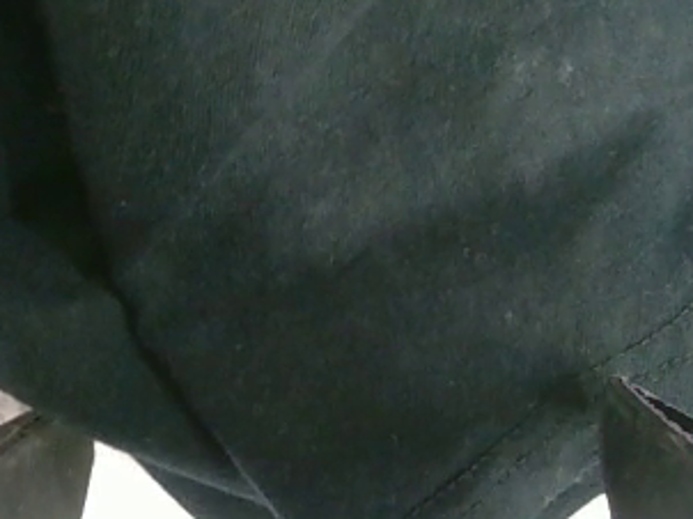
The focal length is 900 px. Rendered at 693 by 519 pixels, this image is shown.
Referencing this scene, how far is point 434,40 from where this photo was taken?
11.0 centimetres

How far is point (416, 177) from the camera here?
0.116 m

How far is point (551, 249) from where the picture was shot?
0.438ft

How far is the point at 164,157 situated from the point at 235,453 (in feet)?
0.132

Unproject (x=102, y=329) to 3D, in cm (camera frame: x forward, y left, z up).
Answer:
(10.0, 2.7, -0.8)

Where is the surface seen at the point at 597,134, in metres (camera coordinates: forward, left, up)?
(0.132, -0.037, 0.018)

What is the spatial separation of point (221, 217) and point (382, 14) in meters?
0.029

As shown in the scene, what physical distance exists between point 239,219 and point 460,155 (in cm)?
3.3

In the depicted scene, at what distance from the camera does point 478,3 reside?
0.112m

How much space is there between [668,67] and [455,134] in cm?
4.0

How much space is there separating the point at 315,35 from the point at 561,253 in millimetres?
57

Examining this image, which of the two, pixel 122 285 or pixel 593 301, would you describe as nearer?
pixel 122 285

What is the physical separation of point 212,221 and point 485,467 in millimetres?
59

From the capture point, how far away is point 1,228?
0.308 feet

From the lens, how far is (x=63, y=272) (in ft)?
0.319

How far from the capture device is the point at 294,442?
0.117 m

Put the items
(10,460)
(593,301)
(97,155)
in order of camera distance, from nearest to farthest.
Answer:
(97,155) → (10,460) → (593,301)

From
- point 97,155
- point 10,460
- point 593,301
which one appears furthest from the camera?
point 593,301

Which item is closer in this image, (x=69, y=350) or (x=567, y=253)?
(x=69, y=350)

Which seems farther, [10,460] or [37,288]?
[10,460]

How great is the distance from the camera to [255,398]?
113 mm

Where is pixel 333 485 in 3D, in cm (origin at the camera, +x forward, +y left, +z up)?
(12.1, 0.2, -3.1)

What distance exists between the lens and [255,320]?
0.111 metres
